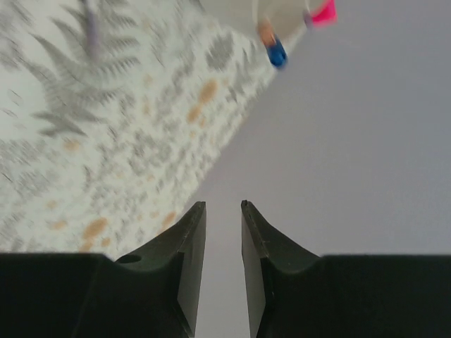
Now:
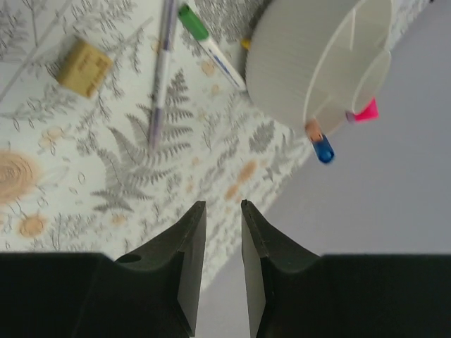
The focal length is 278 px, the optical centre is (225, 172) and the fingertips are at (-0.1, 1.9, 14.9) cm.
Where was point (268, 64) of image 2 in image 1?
out of view
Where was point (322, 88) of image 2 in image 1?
out of view
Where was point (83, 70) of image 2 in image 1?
out of view
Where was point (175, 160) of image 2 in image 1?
[123, 77]
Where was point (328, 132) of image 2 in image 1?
[283, 37]
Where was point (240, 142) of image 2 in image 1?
[196, 58]
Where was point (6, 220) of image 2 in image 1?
out of view
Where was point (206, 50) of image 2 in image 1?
out of view
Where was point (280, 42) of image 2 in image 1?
out of view
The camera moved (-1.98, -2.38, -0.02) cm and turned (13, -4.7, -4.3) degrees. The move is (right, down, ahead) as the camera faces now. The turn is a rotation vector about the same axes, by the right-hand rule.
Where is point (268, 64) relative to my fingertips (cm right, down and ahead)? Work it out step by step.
In image 1: out of view, so can't triangulate
Estimated depth ≈ 25.8 cm
Right of the camera = (x − centre x) × depth ÷ focal length = (268 − 225) × 25.8 ÷ 278 = 4.0 cm
Down from the camera = (y − centre y) × depth ÷ focal length = (64 − 172) × 25.8 ÷ 278 = -10.0 cm
Offset = (right, down, depth) − fingertips = (4.0, -10.0, 25.8) − (-0.1, 1.9, 14.9) = (4.1, -11.9, 10.9) cm
Between the fingers? no
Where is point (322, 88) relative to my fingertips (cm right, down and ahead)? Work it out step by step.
In image 1: out of view, so can't triangulate
Estimated depth ≈ 26.6 cm
Right of the camera = (x − centre x) × depth ÷ focal length = (322 − 225) × 26.6 ÷ 278 = 9.3 cm
Down from the camera = (y − centre y) × depth ÷ focal length = (88 − 172) × 26.6 ÷ 278 = -8.0 cm
Offset = (right, down, depth) − fingertips = (9.3, -8.0, 26.6) − (-0.1, 1.9, 14.9) = (9.4, -9.9, 11.7) cm
Between the fingers? no
